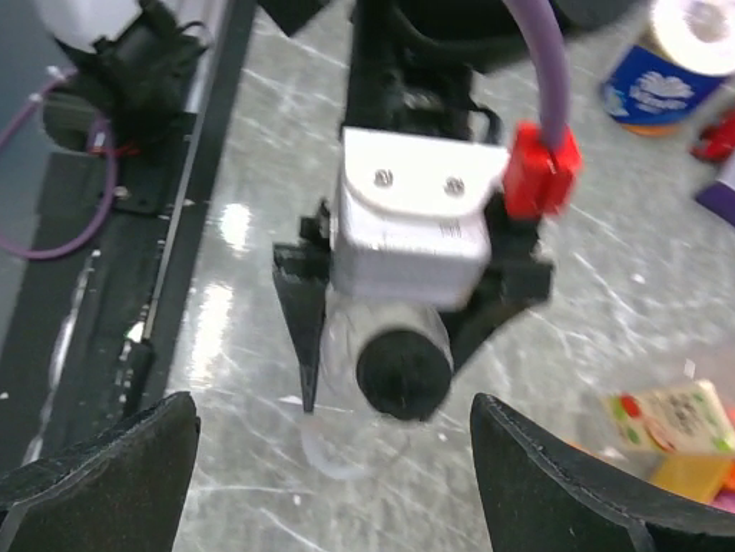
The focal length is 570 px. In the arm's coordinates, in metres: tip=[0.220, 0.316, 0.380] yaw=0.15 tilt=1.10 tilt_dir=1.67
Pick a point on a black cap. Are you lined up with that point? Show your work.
Black cap: pixel (403, 370)
Where the gripper would land if lowered vertically: (314, 450)
Gap right in the picture ~ 0.023 m
Gap up in the picture ~ 0.015 m
Picture right, in the arm's axes = (cos(yaw), sin(yaw)) = (cos(0.15), sin(0.15)) = (0.989, 0.149)
Picture up, in the arm's axes = (-sin(yaw), cos(yaw)) = (-0.149, 0.989)
Move = gap right * picture right + gap up * picture up = 0.023 * (0.989, 0.149) + 0.015 * (-0.149, 0.989) = (0.021, 0.018) m
Target = tip + move = (0.220, 0.316) + (0.021, 0.018) = (0.241, 0.334) m
Distance to move = sqrt(0.021**2 + 0.018**2) = 0.028 m
Lined up (within 0.02 m)? 0.028 >= 0.02, so no
